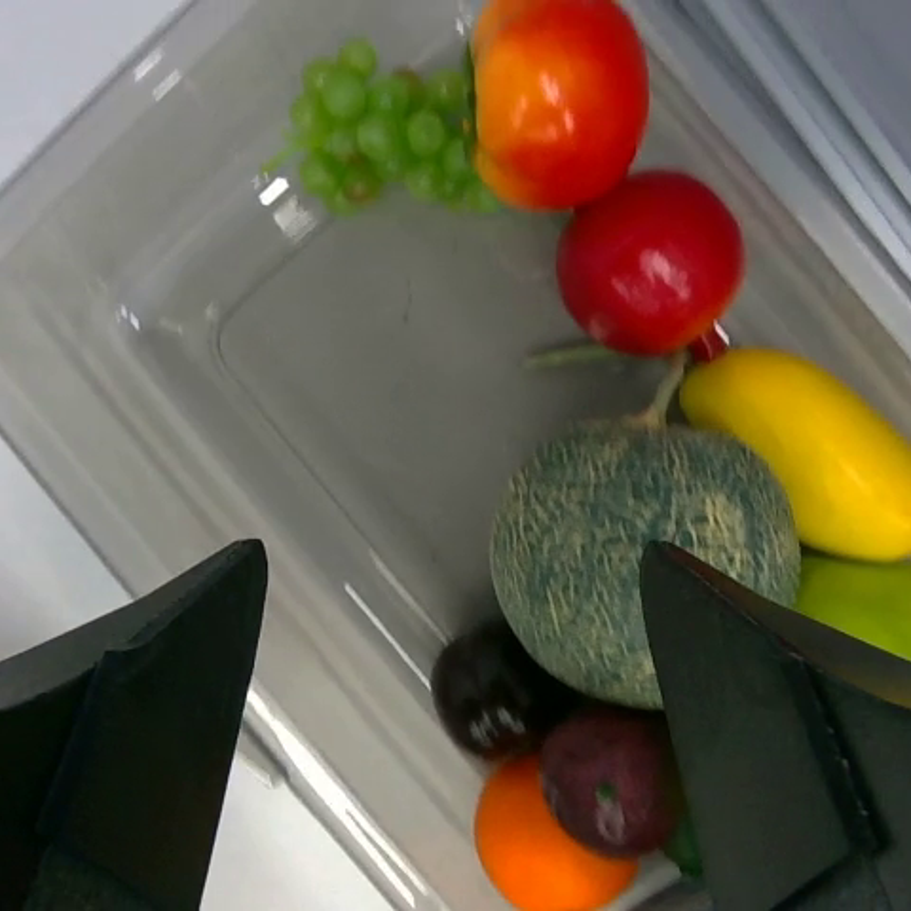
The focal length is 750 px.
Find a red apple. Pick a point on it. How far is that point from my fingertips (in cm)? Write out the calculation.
Where the fingertips would meet: at (450, 560), depth ≈ 14.9 cm
Red apple: at (651, 262), depth ≈ 28.7 cm
Forward = object depth - fingertip depth = 28.7 - 14.9 = 13.8 cm
Right of the fingertips ≈ 7.6 cm
Down from the fingertips ≈ -9.7 cm
Distance = √(forward² + right² + down²) = √(13.8² + 7.6² + (-9.7)²) = 18.5 cm
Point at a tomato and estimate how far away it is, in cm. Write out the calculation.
Location: (557, 97)
Edge pixels: (475, 105), (650, 105)
Span in the image = 650 - 475 = 175 px
Actual span ≈ 6.2 cm
Depth = focal length × actual span / span in the image = 750 × 6.2 / 175 = 26.6 cm
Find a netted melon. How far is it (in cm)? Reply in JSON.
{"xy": [600, 551], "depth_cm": 25.2}
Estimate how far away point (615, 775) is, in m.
0.267
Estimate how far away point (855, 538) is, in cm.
30.0
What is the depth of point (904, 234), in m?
0.348
